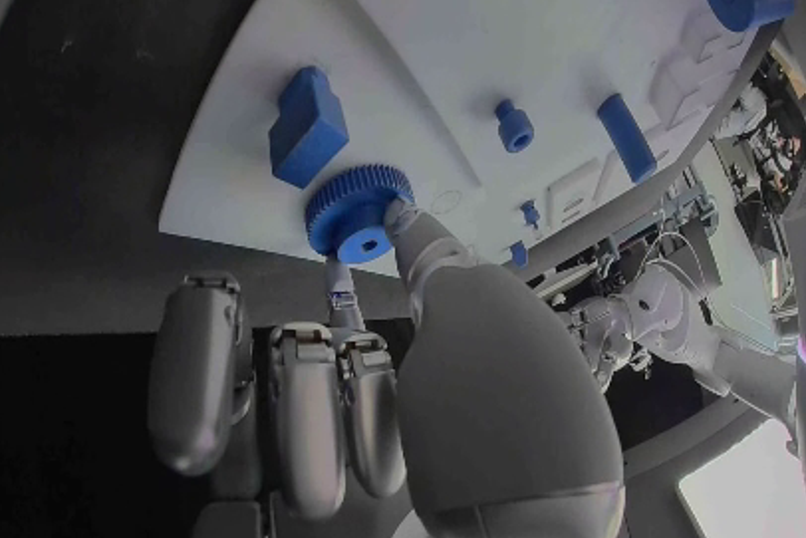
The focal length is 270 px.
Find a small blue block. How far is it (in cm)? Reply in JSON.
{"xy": [308, 132], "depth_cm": 6.0}
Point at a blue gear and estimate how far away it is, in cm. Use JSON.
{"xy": [344, 217], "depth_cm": 12.3}
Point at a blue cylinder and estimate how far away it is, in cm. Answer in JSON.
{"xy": [616, 118], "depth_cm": 9.7}
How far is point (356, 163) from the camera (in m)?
0.112
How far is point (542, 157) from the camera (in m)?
0.140
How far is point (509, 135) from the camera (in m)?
0.090
